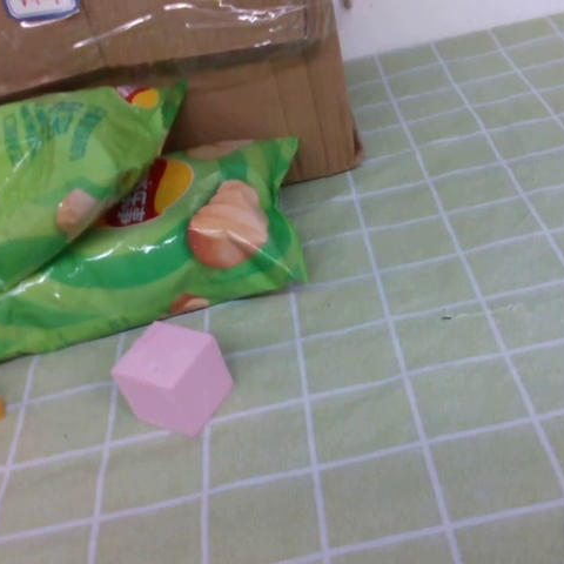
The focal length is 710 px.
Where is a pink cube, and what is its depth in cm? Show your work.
Location: (174, 376)
Edges: (135, 343), (215, 409)
Size in the image = √((215 - 135)² + (409 - 343)²) = 104 px
Real size ≈ 4.9 cm
Depth = focal length · real size / size in the image = 710 · 4.9 / 104 = 33.5 cm
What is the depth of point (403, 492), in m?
0.290
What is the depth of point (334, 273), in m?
0.401
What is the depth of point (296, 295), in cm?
39.3
